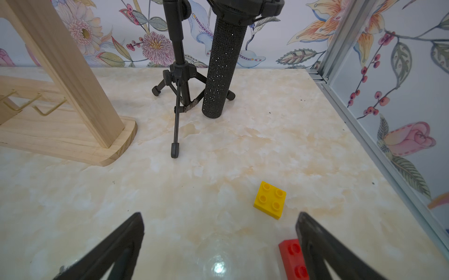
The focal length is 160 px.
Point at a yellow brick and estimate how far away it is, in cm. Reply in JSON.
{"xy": [270, 198], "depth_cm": 19.3}
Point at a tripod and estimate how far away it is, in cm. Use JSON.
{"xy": [181, 72], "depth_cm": 23.2}
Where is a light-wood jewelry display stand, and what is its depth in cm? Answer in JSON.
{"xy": [83, 133], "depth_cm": 25.2}
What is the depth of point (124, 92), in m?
0.344
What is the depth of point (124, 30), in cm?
39.1
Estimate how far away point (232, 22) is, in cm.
17.1
